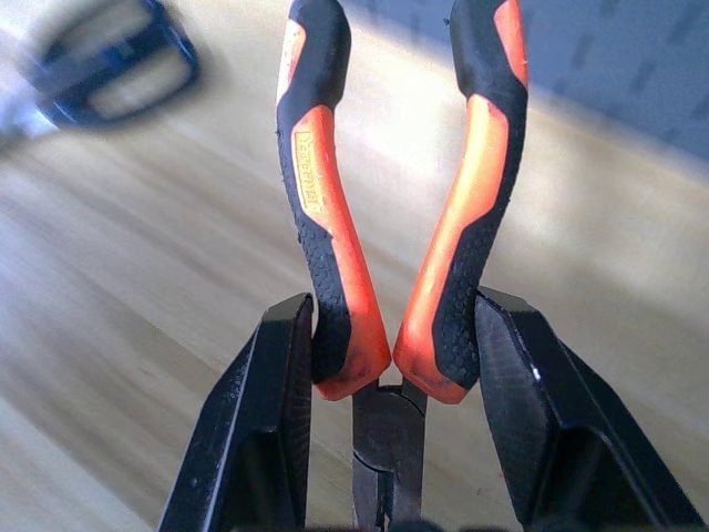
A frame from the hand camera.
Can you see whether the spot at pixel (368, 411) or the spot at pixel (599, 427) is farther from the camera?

The spot at pixel (368, 411) is further.

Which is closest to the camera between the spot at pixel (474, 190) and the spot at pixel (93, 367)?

That's the spot at pixel (474, 190).

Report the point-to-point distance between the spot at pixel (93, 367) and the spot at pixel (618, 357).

approx 20.6 cm

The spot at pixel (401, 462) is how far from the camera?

Roughly 9.0 cm from the viewpoint.

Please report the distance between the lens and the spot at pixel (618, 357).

Roughly 16.5 cm.

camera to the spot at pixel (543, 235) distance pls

About 18.4 cm.

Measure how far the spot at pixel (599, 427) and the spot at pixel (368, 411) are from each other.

It's about 4.3 cm.

